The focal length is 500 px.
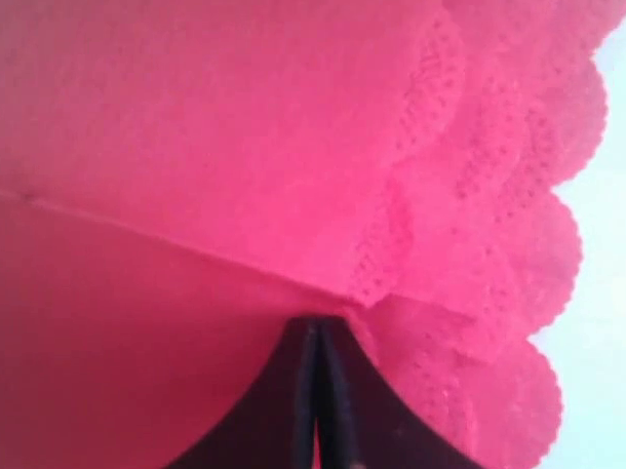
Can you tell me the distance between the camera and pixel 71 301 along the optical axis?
0.111m

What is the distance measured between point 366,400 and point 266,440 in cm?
1.9

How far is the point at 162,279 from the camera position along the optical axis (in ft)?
0.367

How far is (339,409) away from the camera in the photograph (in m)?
0.081

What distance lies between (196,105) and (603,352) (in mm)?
103

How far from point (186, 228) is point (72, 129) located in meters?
0.030

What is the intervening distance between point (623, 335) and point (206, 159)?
98 mm

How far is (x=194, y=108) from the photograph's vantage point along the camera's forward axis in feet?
0.343

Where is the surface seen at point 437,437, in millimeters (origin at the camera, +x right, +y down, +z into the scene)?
(18, 29, 73)

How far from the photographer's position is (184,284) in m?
0.113

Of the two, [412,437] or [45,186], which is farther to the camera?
[45,186]

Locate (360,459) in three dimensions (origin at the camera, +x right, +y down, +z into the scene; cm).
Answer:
(0.6, 2.9, 6.6)

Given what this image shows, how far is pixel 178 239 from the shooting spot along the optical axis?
0.111 metres

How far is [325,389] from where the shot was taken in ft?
0.316

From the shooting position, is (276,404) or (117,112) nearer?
(276,404)

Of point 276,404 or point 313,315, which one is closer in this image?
point 276,404

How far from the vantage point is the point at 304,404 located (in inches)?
3.25

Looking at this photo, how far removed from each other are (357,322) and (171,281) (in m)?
0.042

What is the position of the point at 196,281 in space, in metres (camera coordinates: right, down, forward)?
(-0.026, 0.010, 0.113)

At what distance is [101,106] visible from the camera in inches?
4.06
